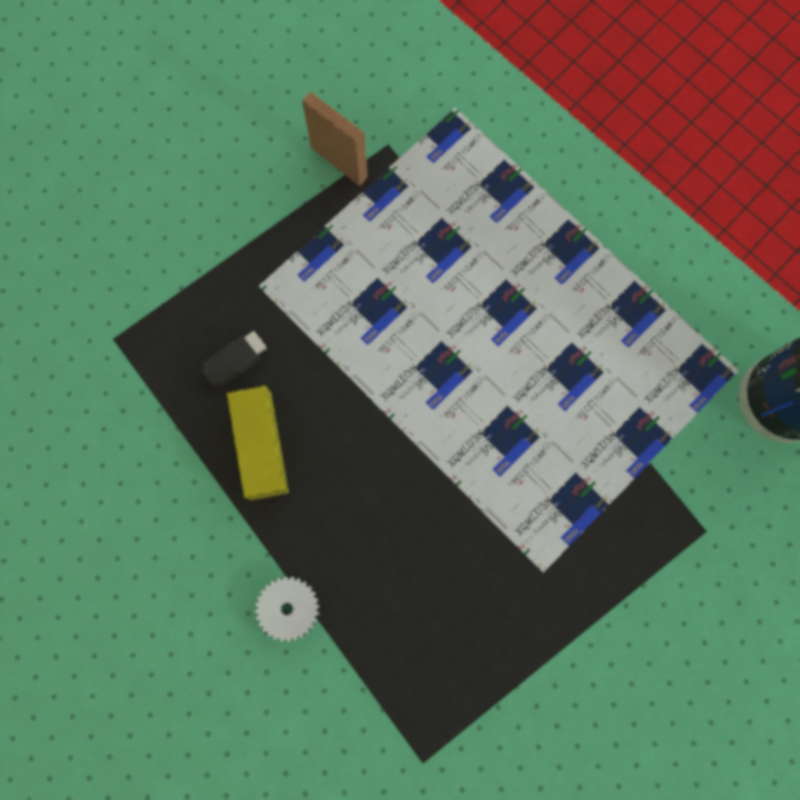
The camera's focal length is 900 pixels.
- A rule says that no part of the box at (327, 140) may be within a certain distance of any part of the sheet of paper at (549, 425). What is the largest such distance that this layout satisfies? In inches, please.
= 0.2
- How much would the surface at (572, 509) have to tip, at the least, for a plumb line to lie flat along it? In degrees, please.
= 90
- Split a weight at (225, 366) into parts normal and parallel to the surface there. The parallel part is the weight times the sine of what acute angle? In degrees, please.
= 1
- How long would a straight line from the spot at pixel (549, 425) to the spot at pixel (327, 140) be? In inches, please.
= 10.4
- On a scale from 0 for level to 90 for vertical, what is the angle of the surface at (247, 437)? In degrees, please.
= 0
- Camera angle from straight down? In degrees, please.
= 11
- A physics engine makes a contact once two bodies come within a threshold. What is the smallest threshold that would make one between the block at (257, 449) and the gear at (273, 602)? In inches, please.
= 2.3
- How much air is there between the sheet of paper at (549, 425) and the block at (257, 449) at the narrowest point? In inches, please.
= 2.0
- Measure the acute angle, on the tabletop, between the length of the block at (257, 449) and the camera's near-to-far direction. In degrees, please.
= 13
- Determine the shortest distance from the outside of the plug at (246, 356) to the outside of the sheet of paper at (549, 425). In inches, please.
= 1.1
